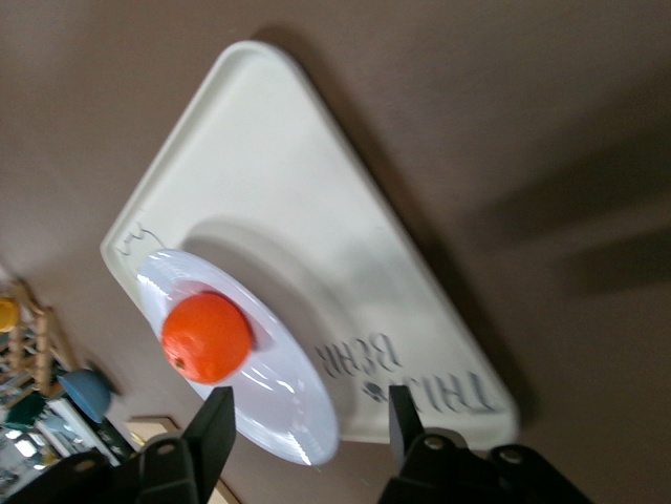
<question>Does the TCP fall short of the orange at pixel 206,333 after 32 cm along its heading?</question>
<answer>no</answer>
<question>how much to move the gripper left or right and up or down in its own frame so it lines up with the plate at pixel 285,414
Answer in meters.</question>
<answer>left 0.035 m, down 0.108 m</answer>
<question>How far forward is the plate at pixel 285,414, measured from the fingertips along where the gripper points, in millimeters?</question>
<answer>191 mm</answer>
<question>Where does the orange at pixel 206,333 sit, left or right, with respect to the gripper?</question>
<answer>left</answer>
